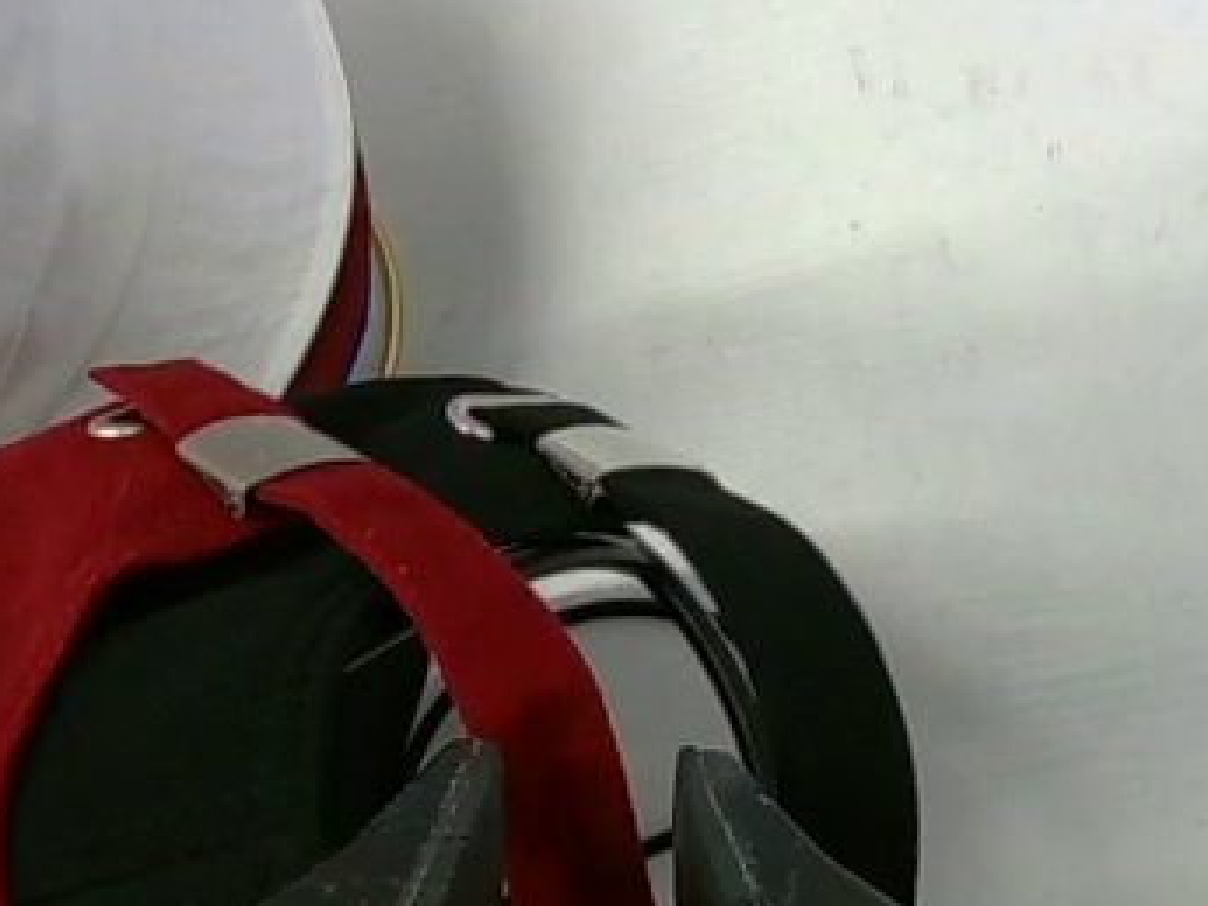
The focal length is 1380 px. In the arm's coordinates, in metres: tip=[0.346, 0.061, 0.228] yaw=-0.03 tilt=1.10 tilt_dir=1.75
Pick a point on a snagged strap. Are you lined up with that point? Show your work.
Snagged strap: pixel (411, 557)
Going straight down, the gripper lands at: (561, 753)
Gap right in the picture ≈ -0.015 m
Gap up in the picture ≈ 0.021 m
Picture right, in the arm's axes = (cos(yaw), sin(yaw)) = (cos(-0.03), sin(-0.03)) = (1.000, -0.030)
Picture up, in the arm's axes = (-sin(yaw), cos(yaw)) = (0.030, 1.000)
Move = gap right × picture right + gap up × picture up = -0.015 × (1.000, -0.030) + 0.021 × (0.030, 1.000) = (-0.014, 0.021) m
Goal = tip + move = (0.346, 0.061) + (-0.014, 0.021) = (0.332, 0.082) m
Length of the move = √((-0.014)² + 0.021²) = 0.025 m
Lined up (within 0.02 m)? 0.025 ≥ 0.02, so no
